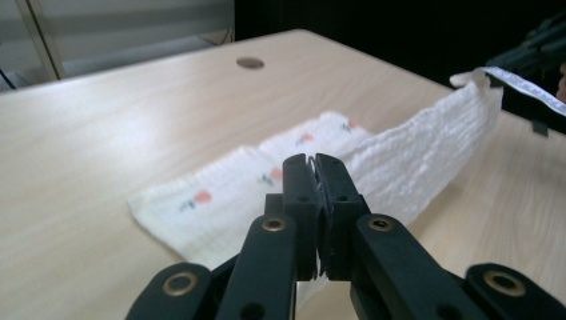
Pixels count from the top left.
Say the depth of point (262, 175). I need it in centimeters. Its depth is about 30.1 cm.
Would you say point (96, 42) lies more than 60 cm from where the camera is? yes
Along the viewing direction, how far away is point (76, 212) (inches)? 9.3 in from the camera.
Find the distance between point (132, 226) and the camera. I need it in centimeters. It's about 23.6 cm away.
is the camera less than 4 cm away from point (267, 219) no
